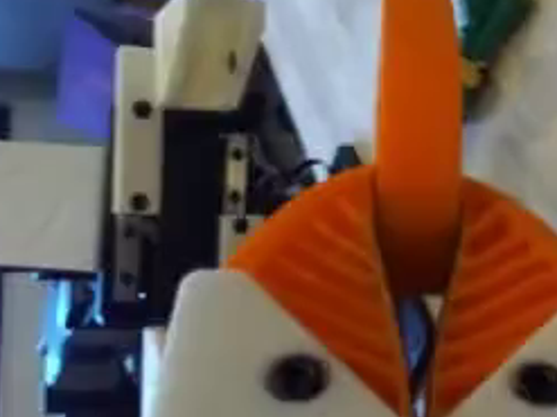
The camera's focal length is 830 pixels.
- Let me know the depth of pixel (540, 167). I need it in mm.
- around 393 mm
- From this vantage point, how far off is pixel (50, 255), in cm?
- around 38.1 cm
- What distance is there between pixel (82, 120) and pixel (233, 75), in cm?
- around 175.1 cm
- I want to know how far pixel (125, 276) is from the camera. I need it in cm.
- around 36.2 cm
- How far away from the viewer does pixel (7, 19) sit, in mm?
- around 3251 mm
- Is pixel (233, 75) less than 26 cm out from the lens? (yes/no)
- no
